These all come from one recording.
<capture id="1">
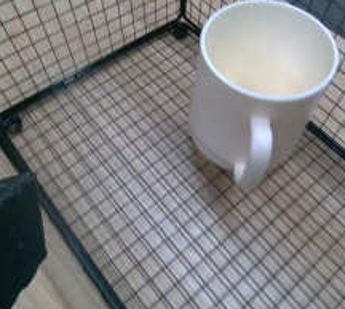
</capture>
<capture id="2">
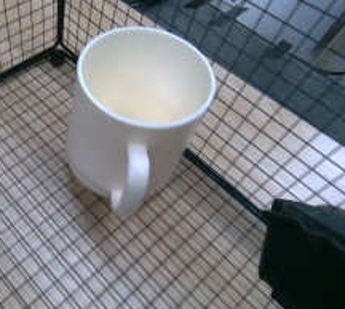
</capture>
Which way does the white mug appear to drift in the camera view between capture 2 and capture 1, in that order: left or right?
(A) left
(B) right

(B) right

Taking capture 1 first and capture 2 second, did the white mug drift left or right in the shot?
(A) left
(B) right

(A) left

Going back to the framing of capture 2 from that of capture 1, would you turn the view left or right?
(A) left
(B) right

(B) right

